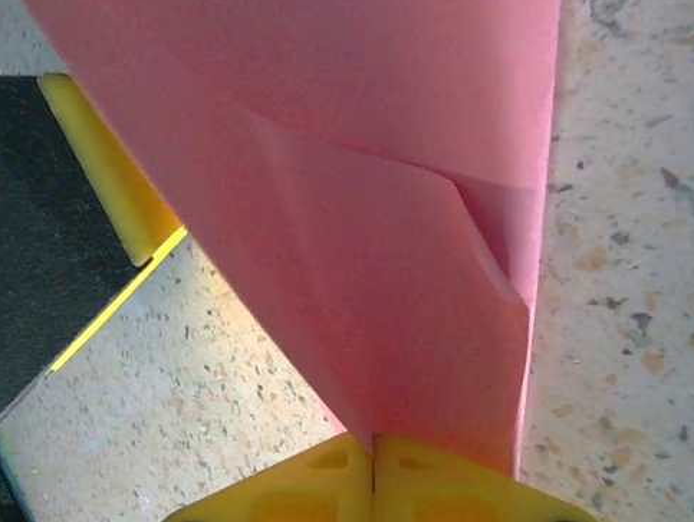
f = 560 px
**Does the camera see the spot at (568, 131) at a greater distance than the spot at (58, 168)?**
no

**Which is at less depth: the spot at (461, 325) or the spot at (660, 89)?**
the spot at (660, 89)

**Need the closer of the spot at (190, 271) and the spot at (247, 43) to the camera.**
the spot at (247, 43)

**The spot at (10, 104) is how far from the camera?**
around 9.0 cm

